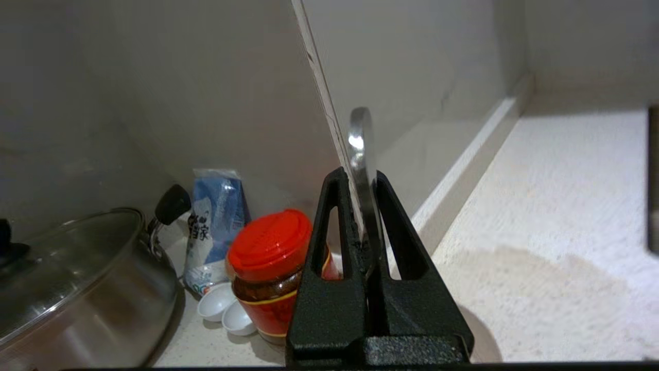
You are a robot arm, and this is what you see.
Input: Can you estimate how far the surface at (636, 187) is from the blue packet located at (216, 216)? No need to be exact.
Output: I get 486 millimetres.
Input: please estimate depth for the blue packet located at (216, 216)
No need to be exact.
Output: Estimated at 411 millimetres.
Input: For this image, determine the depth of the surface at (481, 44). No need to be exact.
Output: It's 481 millimetres away.
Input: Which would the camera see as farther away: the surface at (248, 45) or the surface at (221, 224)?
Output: It's the surface at (221, 224).
